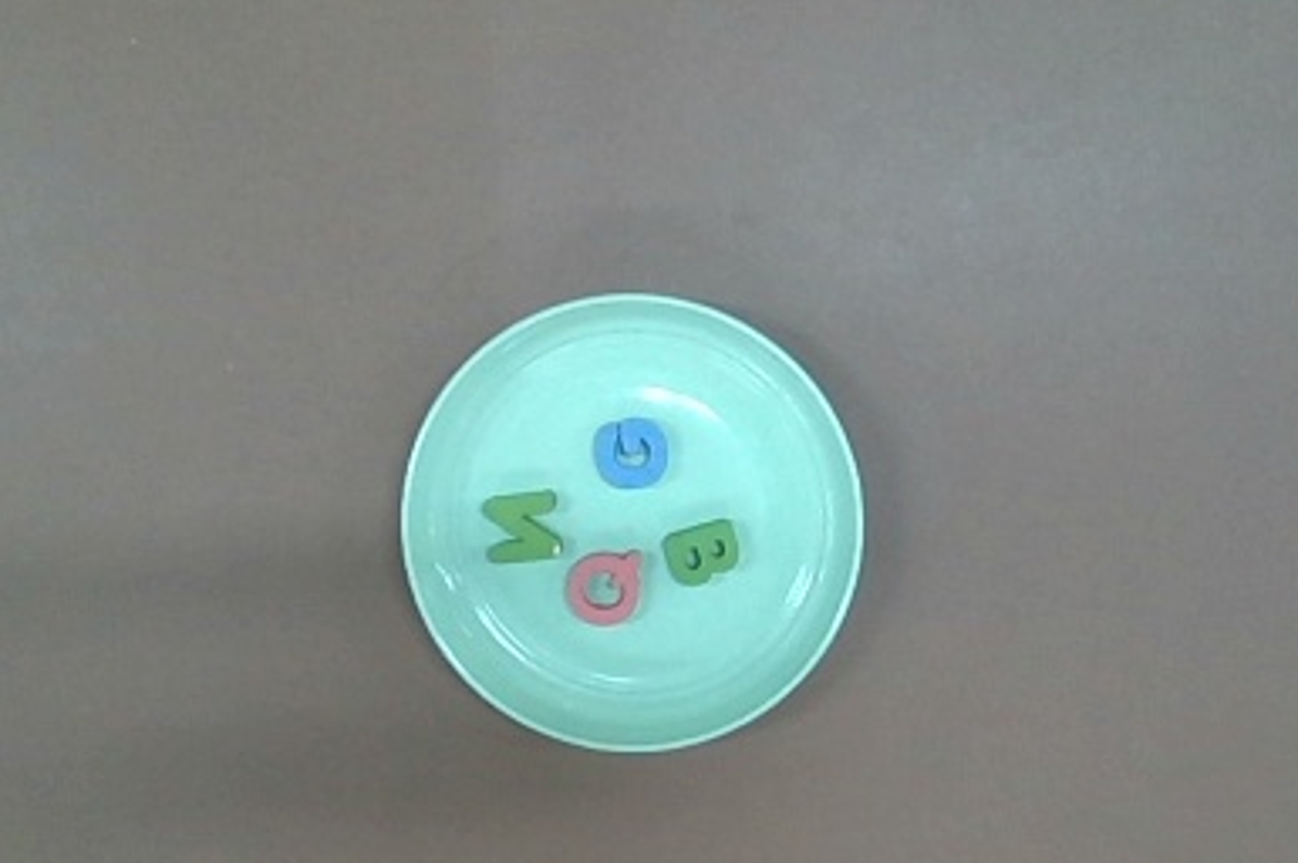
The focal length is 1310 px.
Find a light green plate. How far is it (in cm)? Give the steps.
Pixel: (635, 615)
Opposite edges: (471, 361), (795, 685)
Apparent span = √((795 - 471)² + (685 - 361)²) = 458 px
Real span ≈ 19.9 cm
Distance = focal length · real span / apparent span = 1310 · 19.9 / 458 = 56.9 cm
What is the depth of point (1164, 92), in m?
0.552
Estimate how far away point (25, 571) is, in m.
0.597
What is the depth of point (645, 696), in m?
0.591
